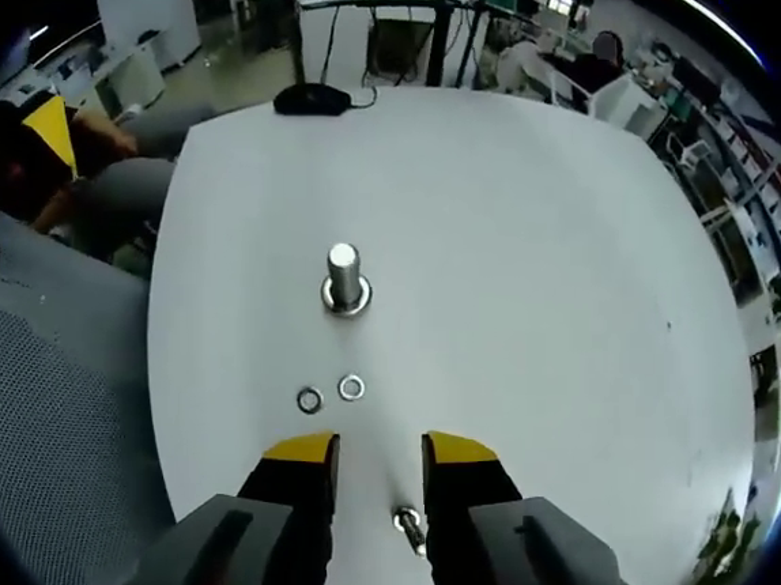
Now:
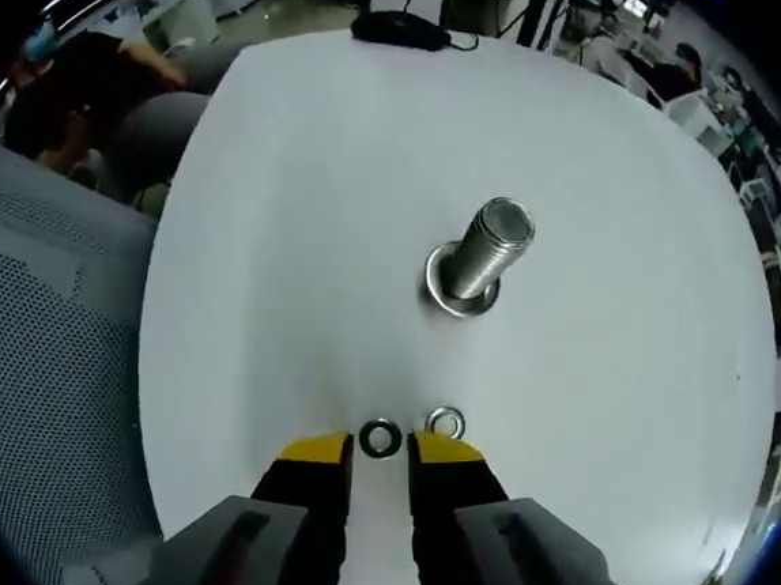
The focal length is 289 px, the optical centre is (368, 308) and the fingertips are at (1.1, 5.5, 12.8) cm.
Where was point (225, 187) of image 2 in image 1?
[193, 256]
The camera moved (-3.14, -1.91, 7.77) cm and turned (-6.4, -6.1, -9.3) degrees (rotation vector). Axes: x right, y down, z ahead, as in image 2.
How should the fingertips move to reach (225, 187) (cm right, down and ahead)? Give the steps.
Match in image 1: (193, 256)
Lens distortion: too large to triangulate
Depth by eye ≈ 16.3 cm
Right of the camera ≈ -9.5 cm
Down from the camera ≈ -8.1 cm
Offset = (right, down, depth) − fingertips = (-9.5, -8.1, 16.3) − (1.1, 5.5, 12.8) = (-10.6, -13.6, 3.5) cm
Between the fingers? no
